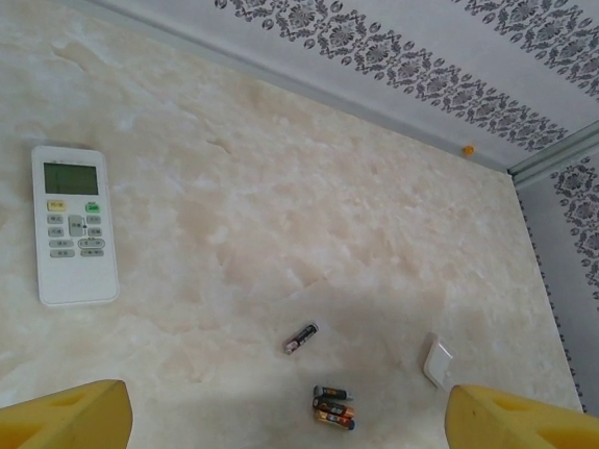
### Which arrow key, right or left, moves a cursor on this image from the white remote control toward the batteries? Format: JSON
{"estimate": "right"}

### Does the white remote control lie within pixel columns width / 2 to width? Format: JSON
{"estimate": "no"}

